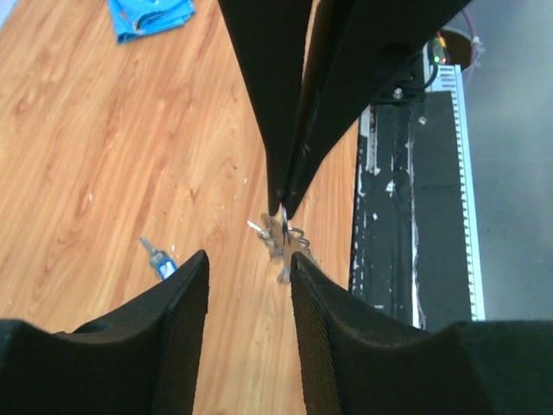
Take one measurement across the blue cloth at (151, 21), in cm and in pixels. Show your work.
Actual size ~ 13.8 cm
Edge pixels: (112, 21), (187, 21)
Size in the image = 187 - 112 = 75 px
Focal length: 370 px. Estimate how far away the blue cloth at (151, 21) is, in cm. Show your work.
Depth = focal length * actual size / size in the image = 370 * 13.8 / 75 = 68.1 cm
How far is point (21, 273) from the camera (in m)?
0.481
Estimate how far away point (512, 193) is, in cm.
41.8
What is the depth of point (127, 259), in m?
0.464
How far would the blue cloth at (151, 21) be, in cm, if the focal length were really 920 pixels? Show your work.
Depth = focal length * actual size / size in the image = 920 * 13.8 / 75 = 169.3 cm
